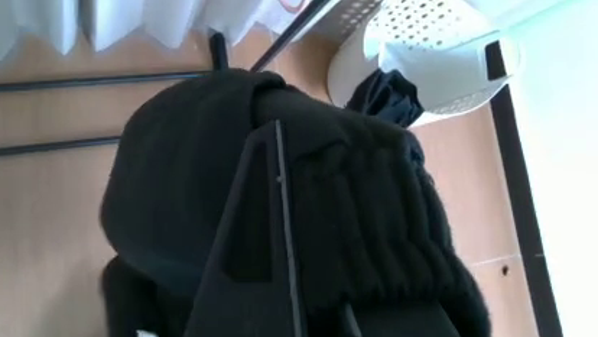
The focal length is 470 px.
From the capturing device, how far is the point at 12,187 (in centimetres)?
110.1

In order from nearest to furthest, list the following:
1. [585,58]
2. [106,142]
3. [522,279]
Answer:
[106,142], [585,58], [522,279]

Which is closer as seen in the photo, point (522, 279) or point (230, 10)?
point (230, 10)

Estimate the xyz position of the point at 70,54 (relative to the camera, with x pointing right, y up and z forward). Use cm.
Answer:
(-60.3, 30.1, 120.0)

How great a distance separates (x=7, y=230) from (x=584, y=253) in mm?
1650

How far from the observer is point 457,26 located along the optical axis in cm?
142.0

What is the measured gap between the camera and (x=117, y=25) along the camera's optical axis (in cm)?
112.9

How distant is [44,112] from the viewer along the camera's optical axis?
1155 millimetres

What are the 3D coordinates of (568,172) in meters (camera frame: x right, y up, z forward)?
(0.841, -0.013, 1.556)

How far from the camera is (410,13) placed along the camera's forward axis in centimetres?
143.3

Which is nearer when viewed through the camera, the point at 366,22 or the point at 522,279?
the point at 366,22

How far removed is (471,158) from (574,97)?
13.97 inches

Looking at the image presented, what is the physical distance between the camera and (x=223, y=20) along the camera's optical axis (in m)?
1.273

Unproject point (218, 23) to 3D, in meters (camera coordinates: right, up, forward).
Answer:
(-0.222, 0.401, 1.296)

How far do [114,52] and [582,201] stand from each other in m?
1.458

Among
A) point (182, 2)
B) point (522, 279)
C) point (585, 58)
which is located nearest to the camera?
point (182, 2)

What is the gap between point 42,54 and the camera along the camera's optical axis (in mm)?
1172

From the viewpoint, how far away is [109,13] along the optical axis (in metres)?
1.040

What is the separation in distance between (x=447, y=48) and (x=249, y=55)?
1.980ft

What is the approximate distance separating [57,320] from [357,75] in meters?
0.962

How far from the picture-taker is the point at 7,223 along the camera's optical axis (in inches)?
42.66

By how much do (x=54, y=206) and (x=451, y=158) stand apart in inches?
48.97

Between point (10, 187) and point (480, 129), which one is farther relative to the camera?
point (480, 129)
